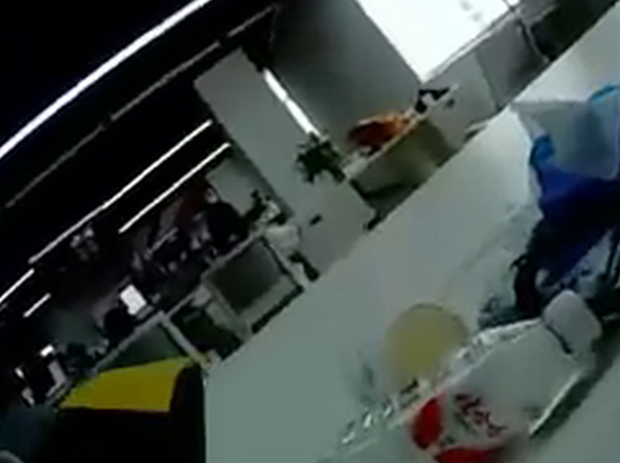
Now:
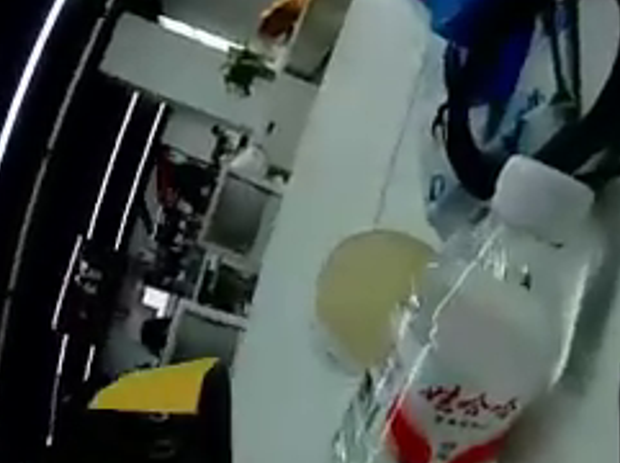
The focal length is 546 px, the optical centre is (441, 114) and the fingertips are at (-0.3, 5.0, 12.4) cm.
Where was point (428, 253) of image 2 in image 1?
[474, 335]
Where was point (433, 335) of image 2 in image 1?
[478, 363]
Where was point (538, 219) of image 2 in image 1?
[567, 330]
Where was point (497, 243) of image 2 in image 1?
[535, 334]
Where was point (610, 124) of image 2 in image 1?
out of view
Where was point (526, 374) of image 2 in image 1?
[520, 414]
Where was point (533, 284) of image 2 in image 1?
[545, 367]
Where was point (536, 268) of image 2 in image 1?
[551, 359]
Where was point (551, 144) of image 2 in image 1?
[589, 298]
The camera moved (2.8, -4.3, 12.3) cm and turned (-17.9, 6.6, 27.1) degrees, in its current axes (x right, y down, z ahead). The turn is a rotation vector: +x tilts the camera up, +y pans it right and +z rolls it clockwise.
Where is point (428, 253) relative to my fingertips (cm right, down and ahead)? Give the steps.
Match in image 1: (474, 335)
Lens distortion: too large to triangulate
Depth by eye ~ 27.0 cm
Right of the camera = (x - centre x) * depth / focal length = (428 - 441) * 27.0 / 546 = -0.6 cm
Down from the camera = (y - centre y) * depth / focal length = (253 - 114) * 27.0 / 546 = 6.9 cm
From the fingertips = (right, down, depth) - fingertips = (-0.6, 6.9, 27.0) - (-0.3, 5.0, 12.4) = (-0.3, 1.9, 14.6) cm
If I closed now, would that point be between the fingertips? no
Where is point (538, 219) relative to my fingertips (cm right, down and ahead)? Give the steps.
Match in image 1: (567, 330)
Lens distortion: too large to triangulate
Depth by eye ~ 18.7 cm
Right of the camera = (x - centre x) * depth / focal length = (538 - 441) * 18.7 / 546 = 3.3 cm
Down from the camera = (y - centre y) * depth / focal length = (219 - 114) * 18.7 / 546 = 3.6 cm
From the fingertips = (right, down, depth) - fingertips = (3.3, 3.6, 18.7) - (-0.3, 5.0, 12.4) = (3.6, -1.4, 6.3) cm
If I closed now, would that point be between the fingertips? no
